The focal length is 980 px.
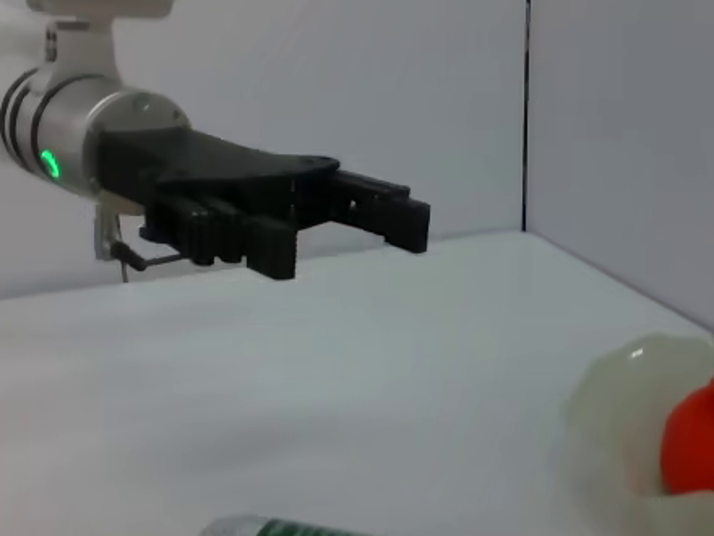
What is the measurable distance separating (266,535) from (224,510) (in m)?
0.140

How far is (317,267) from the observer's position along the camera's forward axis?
94.4cm

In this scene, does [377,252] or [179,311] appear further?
[377,252]

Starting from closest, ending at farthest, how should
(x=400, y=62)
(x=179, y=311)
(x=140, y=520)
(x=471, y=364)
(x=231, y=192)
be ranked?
(x=231, y=192)
(x=140, y=520)
(x=471, y=364)
(x=179, y=311)
(x=400, y=62)

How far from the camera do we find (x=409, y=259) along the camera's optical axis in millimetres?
955

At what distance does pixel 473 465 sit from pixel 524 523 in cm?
6.7

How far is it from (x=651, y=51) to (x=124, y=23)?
0.441 metres

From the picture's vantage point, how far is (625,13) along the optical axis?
804mm

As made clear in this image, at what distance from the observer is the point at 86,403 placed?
0.685m

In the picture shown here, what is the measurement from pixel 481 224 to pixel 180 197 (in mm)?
663

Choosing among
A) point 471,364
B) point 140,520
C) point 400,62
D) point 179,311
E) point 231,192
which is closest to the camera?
point 231,192

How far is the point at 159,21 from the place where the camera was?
86.7 cm

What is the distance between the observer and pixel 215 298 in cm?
87.1

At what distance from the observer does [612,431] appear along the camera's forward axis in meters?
0.551

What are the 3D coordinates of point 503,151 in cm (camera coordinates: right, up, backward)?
(15.1, 11.9, -100.3)

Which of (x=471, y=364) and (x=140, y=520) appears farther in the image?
(x=471, y=364)

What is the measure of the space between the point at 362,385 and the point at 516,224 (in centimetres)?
40.1

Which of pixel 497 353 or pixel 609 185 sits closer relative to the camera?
pixel 497 353

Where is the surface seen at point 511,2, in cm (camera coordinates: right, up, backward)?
(15.0, 25.7, -95.1)

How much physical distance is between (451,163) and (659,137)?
0.253 metres

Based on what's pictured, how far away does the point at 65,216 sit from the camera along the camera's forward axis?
35.07 inches

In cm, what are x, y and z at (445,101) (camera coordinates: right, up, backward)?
(8.7, 16.4, -96.5)

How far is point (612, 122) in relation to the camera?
2.783 ft
